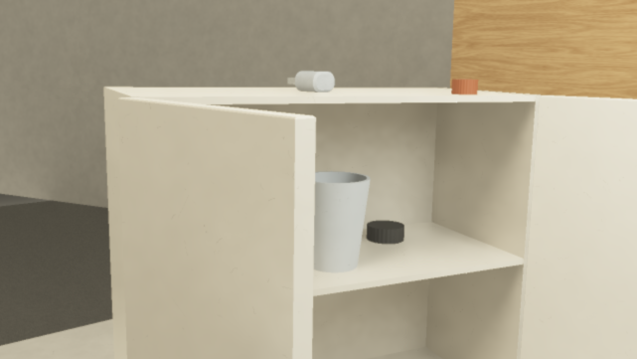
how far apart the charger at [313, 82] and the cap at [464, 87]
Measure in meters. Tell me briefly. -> It comes to 0.144 m.
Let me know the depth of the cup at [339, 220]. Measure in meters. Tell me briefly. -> I'd estimate 0.586 m.
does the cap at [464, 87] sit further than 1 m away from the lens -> no
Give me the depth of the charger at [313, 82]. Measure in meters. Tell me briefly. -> The depth is 0.585 m.
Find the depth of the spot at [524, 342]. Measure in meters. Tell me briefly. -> Roughly 0.667 m from the viewpoint.
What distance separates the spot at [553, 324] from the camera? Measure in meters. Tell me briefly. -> Approximately 0.647 m.
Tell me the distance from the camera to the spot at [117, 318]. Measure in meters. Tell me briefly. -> It's 0.616 m away.
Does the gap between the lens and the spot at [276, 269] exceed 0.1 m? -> yes
